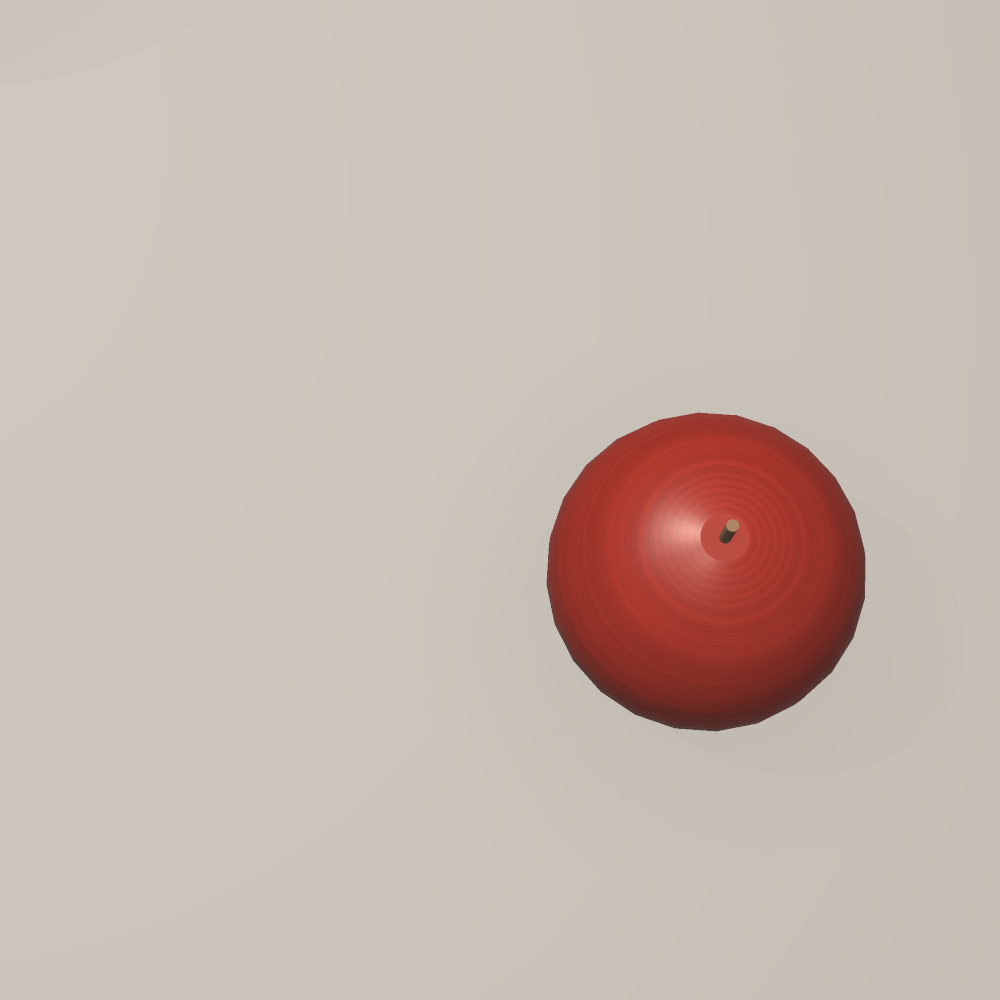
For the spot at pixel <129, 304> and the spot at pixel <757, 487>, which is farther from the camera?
spot at pixel <129, 304>
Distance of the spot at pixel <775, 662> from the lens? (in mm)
331
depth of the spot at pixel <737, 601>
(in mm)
326
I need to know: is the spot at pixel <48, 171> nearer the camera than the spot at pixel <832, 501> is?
nope
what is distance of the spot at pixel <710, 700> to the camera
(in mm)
336
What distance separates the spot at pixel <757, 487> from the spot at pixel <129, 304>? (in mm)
170
